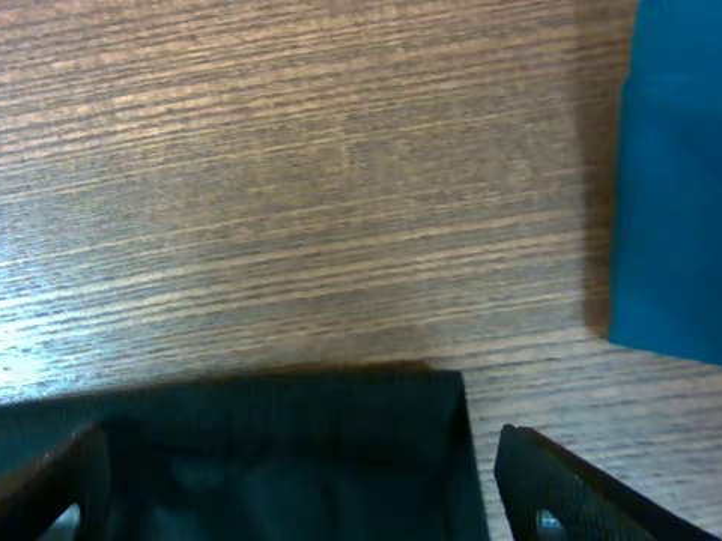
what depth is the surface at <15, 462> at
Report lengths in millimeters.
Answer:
106 mm
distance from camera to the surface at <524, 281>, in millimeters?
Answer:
119 mm
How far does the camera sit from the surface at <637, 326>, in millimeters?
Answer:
114 mm
